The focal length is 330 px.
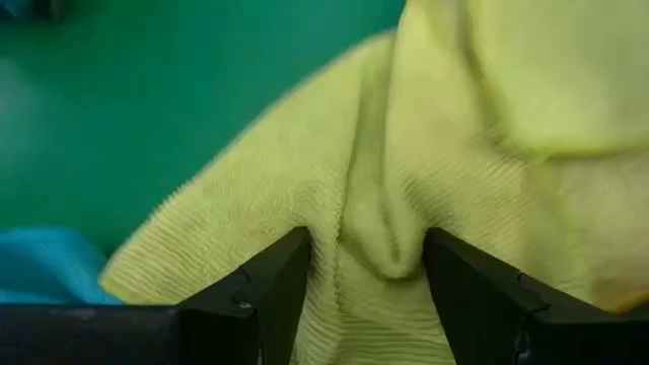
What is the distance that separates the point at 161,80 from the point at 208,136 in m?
0.04

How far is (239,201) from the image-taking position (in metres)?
0.11

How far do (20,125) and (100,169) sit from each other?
0.149 feet

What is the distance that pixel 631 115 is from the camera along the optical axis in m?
0.11

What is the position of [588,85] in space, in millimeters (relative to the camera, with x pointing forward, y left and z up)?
(112, -90, 35)

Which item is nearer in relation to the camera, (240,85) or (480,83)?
(480,83)

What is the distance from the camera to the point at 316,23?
0.15 metres

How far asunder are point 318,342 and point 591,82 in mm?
127

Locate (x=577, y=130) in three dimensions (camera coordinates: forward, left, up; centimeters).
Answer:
(10.8, -8.3, 1.8)

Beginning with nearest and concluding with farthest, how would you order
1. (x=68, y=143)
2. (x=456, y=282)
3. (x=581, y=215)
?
(x=456, y=282) → (x=581, y=215) → (x=68, y=143)

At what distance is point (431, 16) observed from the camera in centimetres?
12.3

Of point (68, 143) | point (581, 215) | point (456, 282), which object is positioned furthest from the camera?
point (68, 143)

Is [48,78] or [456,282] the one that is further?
[48,78]

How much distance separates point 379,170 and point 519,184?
4.6 centimetres

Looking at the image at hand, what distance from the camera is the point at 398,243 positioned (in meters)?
0.10

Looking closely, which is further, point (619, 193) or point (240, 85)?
point (240, 85)

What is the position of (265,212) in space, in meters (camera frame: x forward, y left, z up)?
(0.109, 0.021, -0.009)

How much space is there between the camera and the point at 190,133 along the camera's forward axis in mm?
139

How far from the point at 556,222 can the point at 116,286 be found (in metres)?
0.14

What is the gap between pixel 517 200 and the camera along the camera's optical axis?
108 mm

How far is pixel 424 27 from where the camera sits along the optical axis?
0.396 ft

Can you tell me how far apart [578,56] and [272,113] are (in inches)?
4.33

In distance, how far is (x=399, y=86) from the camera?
0.11 metres
